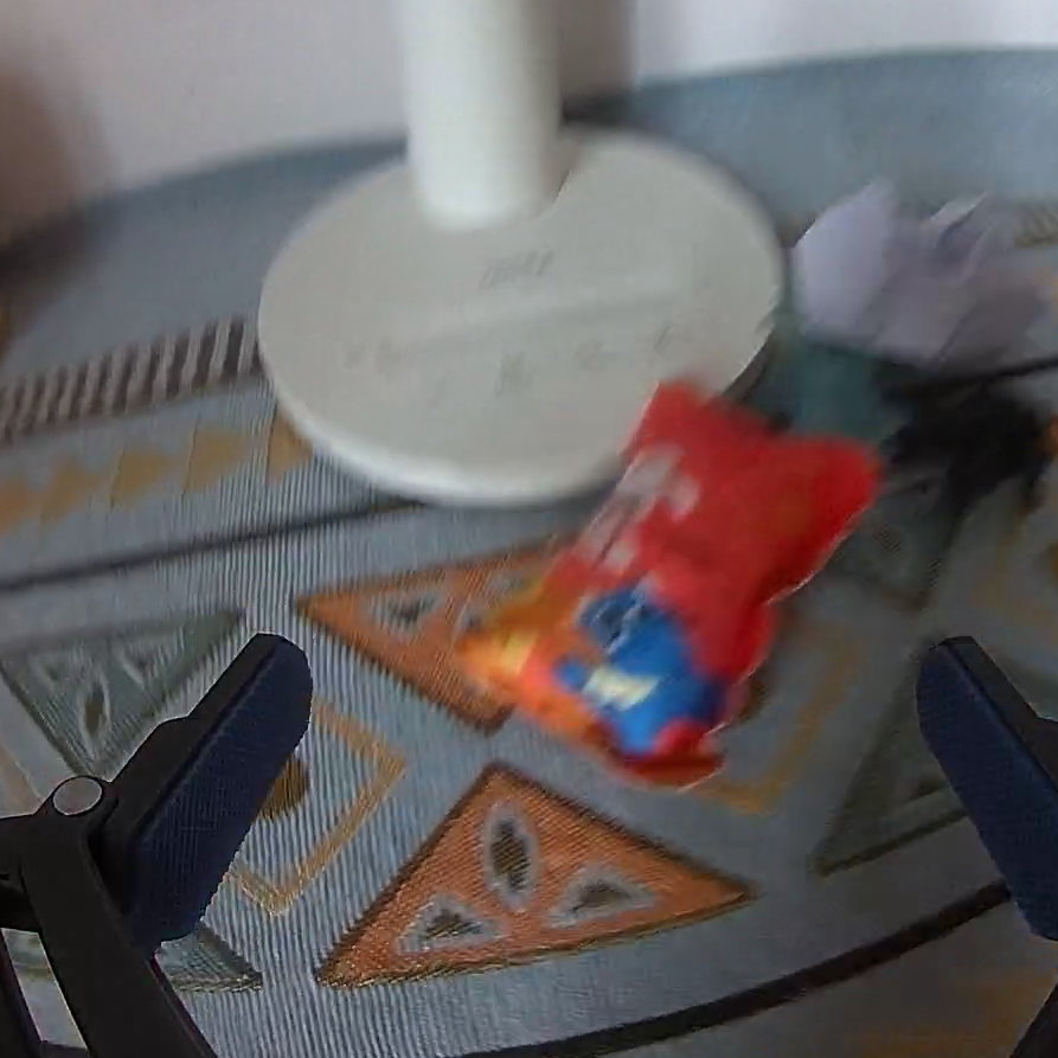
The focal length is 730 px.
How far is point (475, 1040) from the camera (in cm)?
10.1
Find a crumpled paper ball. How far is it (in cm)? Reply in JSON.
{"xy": [914, 280], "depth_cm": 20.1}
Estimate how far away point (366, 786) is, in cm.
13.4
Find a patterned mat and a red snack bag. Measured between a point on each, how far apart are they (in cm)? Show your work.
Patterned mat: pixel (25, 709), depth ≈ 13.7 cm
Red snack bag: pixel (688, 566), depth ≈ 13.9 cm
Difference across the image ≈ 17.6 cm
Depth difference = 13.9 − 13.7 = 0.2 cm
Straight-line distance = √(difference across the image² + depth difference²) = √(17.6² + 0.2²) = 17.6 cm
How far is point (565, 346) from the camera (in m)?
0.19
